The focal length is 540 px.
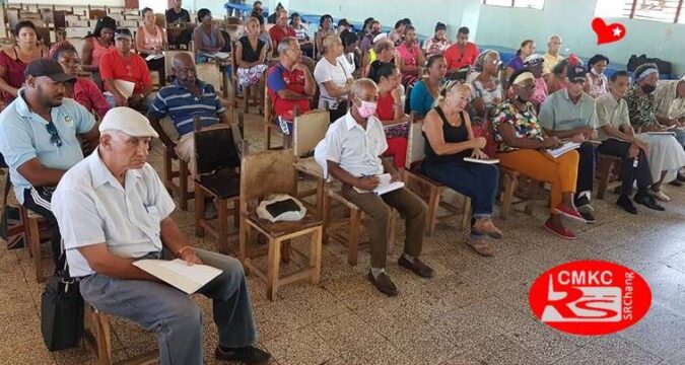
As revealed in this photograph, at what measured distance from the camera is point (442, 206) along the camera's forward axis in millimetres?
3871

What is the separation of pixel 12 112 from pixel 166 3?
1484 centimetres

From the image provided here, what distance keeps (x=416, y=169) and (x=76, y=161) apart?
208 cm

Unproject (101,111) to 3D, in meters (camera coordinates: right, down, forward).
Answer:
(-1.66, -0.49, 3.70)

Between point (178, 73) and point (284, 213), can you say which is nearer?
point (284, 213)

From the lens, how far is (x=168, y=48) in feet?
21.9

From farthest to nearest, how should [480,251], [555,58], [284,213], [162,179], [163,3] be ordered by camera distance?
[163,3]
[555,58]
[162,179]
[480,251]
[284,213]

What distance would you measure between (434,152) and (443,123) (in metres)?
0.20

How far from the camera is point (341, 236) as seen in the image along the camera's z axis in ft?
11.2

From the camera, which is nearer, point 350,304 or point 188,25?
point 350,304

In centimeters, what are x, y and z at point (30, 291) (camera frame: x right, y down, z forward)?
(-153, 54, 264)

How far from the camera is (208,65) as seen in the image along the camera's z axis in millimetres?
4426

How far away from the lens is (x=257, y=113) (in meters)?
6.33

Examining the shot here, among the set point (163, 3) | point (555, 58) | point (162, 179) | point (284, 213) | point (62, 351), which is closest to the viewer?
point (62, 351)

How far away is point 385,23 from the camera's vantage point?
39.3ft

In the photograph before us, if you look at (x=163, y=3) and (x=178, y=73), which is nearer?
(x=178, y=73)

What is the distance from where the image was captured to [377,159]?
3.10 m

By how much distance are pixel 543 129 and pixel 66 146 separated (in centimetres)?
328

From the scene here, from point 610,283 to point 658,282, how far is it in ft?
0.96

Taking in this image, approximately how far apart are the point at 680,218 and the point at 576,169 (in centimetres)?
124

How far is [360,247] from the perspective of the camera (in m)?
3.27

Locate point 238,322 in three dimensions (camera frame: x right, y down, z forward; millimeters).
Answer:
(-416, 565, 2160)

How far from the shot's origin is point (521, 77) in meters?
3.83
